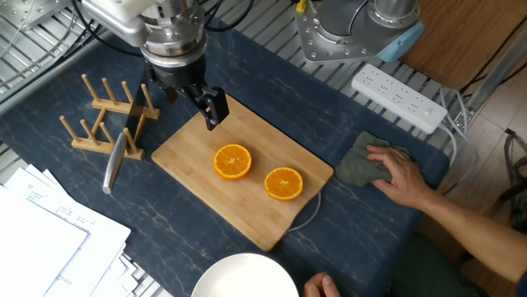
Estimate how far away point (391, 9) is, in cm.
79.7
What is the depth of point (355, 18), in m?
0.902
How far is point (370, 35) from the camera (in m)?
0.885
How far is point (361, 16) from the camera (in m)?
0.892
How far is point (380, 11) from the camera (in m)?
0.822
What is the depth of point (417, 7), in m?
0.805
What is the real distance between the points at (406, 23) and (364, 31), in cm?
10.2
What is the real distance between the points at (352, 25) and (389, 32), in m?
0.105
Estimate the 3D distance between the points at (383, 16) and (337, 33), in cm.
17.6
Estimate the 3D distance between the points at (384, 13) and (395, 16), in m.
0.023
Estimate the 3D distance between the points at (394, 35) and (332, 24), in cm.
18.0
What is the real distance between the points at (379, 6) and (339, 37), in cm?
18.7
